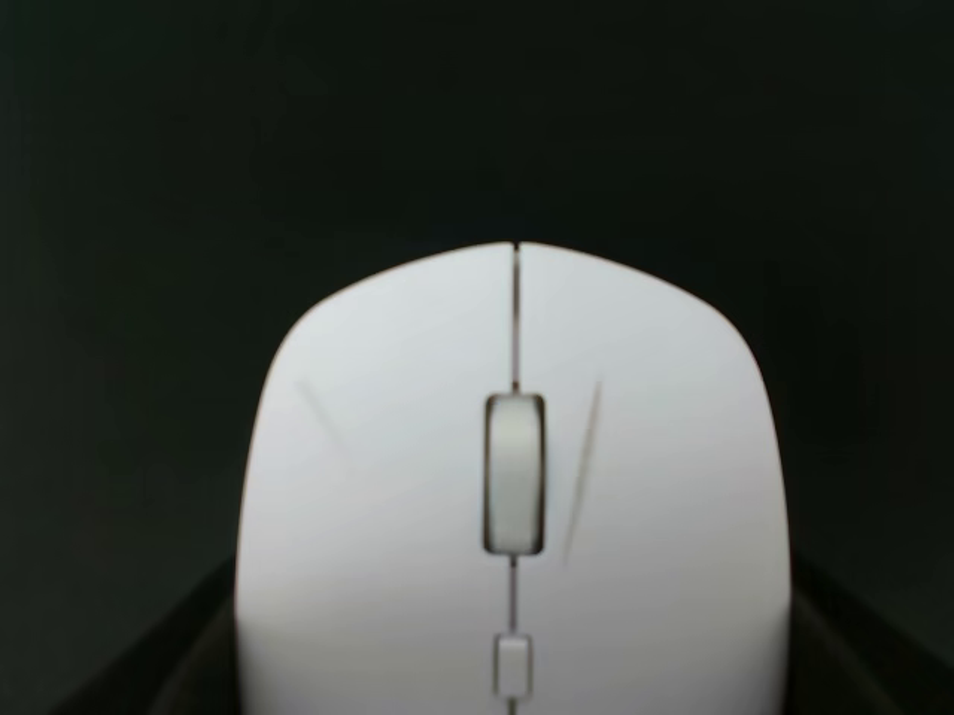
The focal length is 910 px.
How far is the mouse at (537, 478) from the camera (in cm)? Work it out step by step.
True span ≈ 6.0 cm
Edges: (246, 478), (781, 478)
Span in the image = 781 - 246 = 535 px
Distance from the camera = focal length * true span / span in the image = 910 * 6.0 / 535 = 10.2 cm
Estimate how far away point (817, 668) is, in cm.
10.3
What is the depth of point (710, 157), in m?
0.15
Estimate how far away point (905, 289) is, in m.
0.15
